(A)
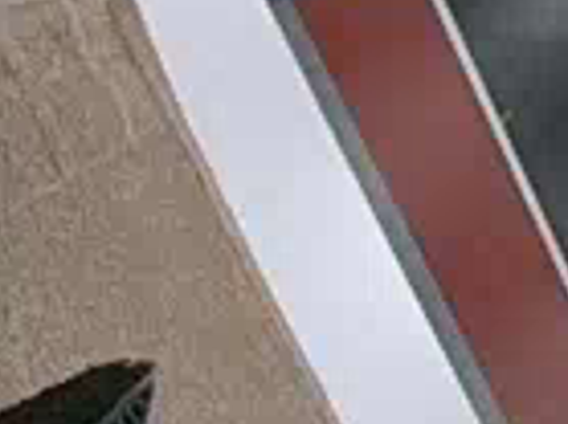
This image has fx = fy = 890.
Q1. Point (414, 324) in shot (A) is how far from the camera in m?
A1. 0.5m

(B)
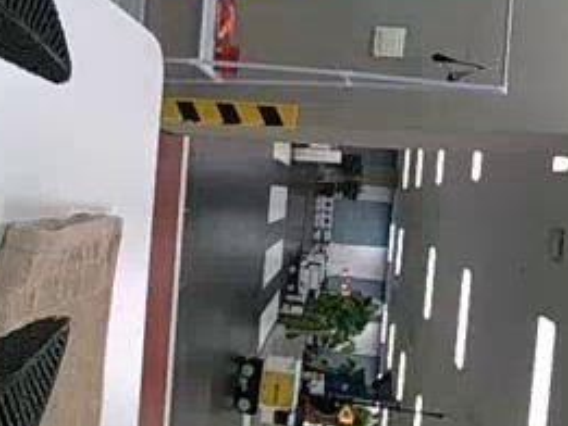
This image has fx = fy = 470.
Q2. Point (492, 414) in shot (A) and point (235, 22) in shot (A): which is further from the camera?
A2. Point (492, 414) in shot (A)

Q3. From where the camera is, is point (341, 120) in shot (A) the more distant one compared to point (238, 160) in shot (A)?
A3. Yes

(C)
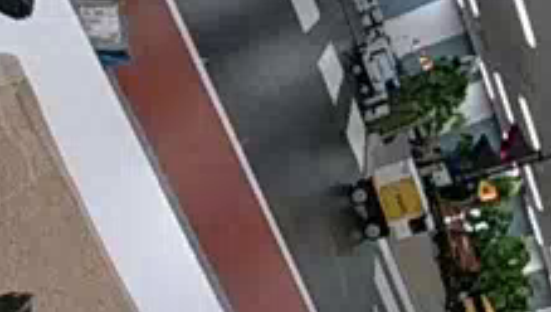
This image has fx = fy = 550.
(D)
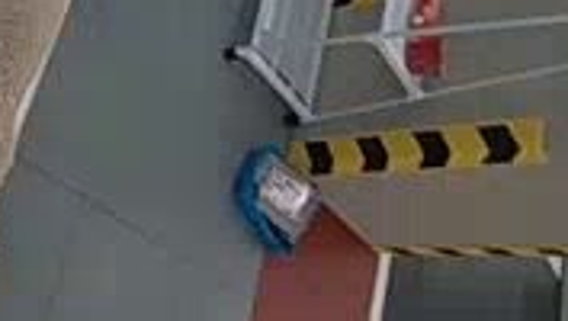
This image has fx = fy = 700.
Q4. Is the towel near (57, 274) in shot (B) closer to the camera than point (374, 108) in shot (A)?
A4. Yes

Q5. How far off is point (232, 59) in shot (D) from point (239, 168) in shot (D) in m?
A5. 0.3m

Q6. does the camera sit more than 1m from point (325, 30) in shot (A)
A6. Yes

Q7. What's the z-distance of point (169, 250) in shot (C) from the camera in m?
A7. 0.4m

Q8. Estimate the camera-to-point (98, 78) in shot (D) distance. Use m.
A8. 1.7m

